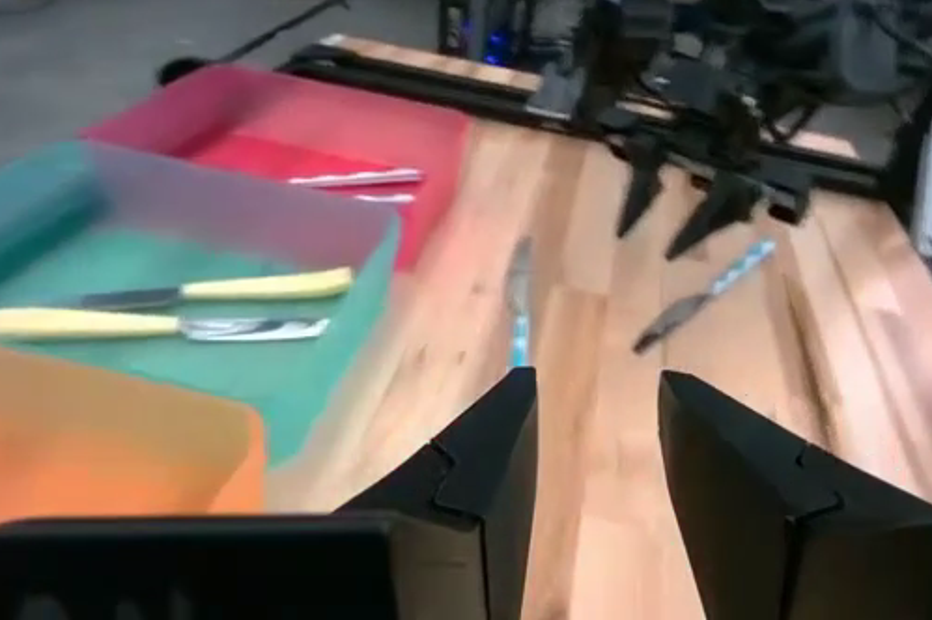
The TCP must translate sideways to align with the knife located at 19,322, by 0.317m left.
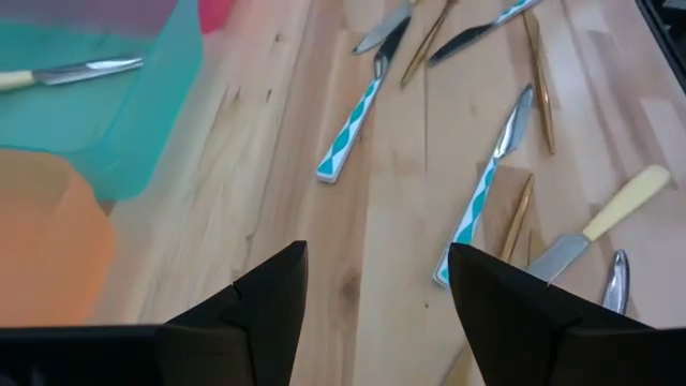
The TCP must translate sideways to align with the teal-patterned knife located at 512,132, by 0.134m right.
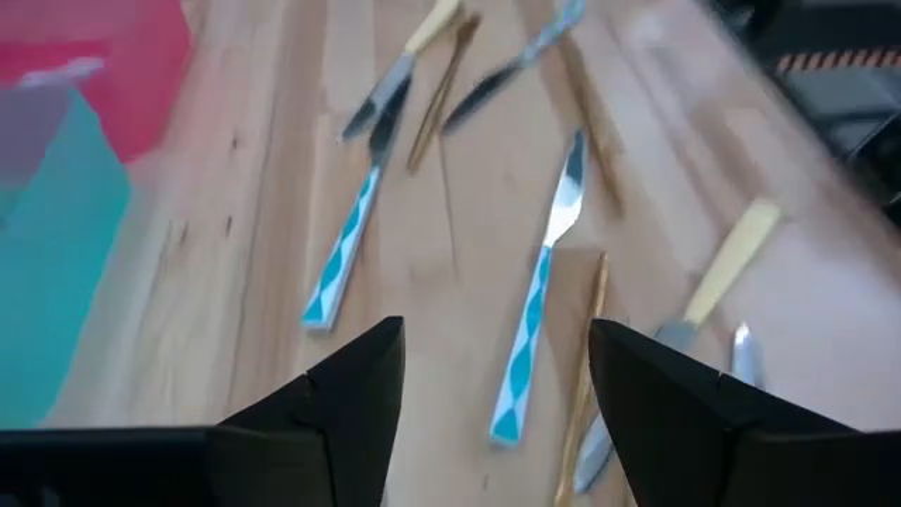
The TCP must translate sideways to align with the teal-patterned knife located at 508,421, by 0.014m right.
